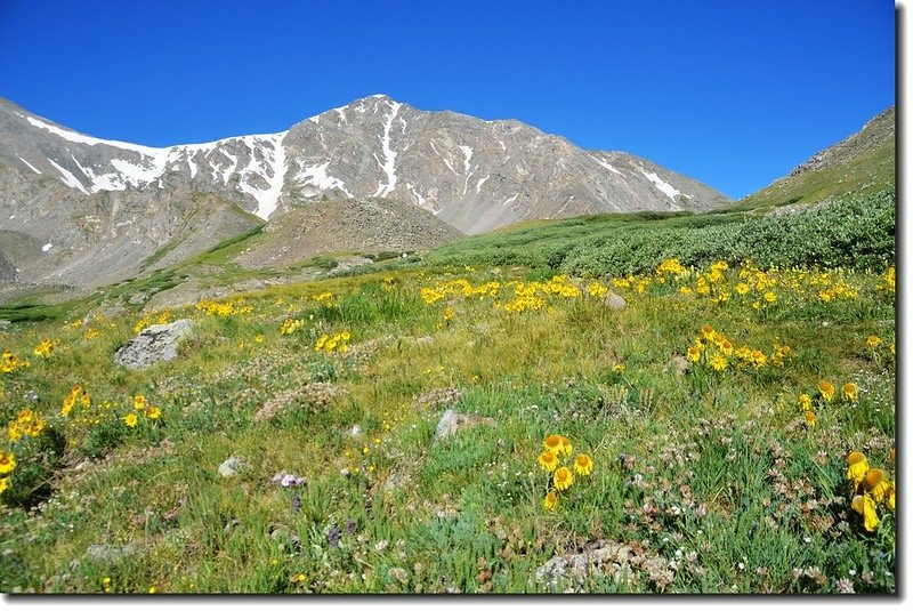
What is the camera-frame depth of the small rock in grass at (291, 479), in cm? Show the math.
Edges: (273, 477), (304, 484)
Physical size across the line of sight ~ 27.0 cm
Size in the image = sqrt((304 - 273)**2 + (484 - 477)**2) = 32 px
Focal length ~ 510 px
Depth = focal length * physical size / size in the image = 510 * 27.0 / 32 = 430.3 cm
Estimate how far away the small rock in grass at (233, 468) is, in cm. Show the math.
Edges: (218, 473), (247, 461)
Physical size across the line of sight ~ 29.5 cm
Size in the image = sqrt((247 - 218)**2 + (473 - 461)**2) = 31 px
Depth = focal length * physical size / size in the image = 510 * 29.5 / 31 = 485.3 cm
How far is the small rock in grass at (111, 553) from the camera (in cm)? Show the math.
Edges: (85, 553), (136, 552)
Physical size across the line of sight ~ 36.1 cm
Size in the image = sqrt((136 - 85)**2 + (553 - 552)**2) = 51 px
Depth = focal length * physical size / size in the image = 510 * 36.1 / 51 = 361.0 cm
